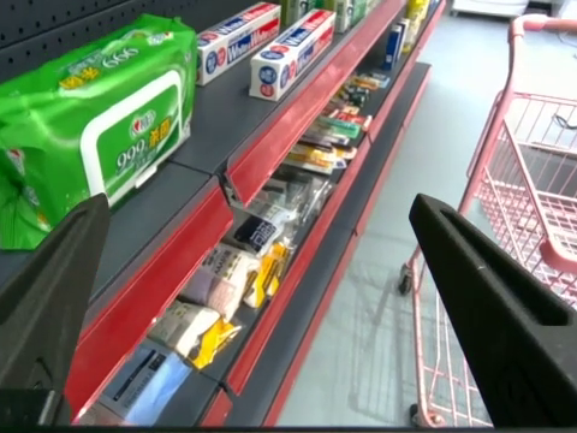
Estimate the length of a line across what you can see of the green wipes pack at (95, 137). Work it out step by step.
Physical size ≈ 11.0 cm
Endpoints: (60, 58), (122, 198)
Apparent size = √((122 - 60)² + (198 - 58)²) = 153 px
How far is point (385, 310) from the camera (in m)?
1.32
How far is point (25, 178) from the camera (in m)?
0.25
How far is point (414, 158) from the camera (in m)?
1.89
